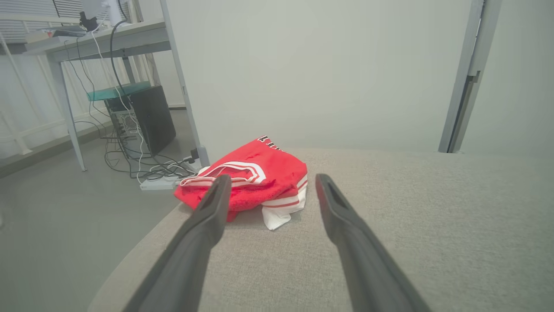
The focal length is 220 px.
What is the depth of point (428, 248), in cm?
23.1
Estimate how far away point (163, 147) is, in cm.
172.0
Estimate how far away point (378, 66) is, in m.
0.676
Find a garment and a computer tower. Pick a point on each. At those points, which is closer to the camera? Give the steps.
Garment: pixel (278, 183), depth: about 27.4 cm
Computer tower: pixel (149, 107), depth: about 151.6 cm
Compare the depths: 27.4 < 151.6
Closer to the camera: garment
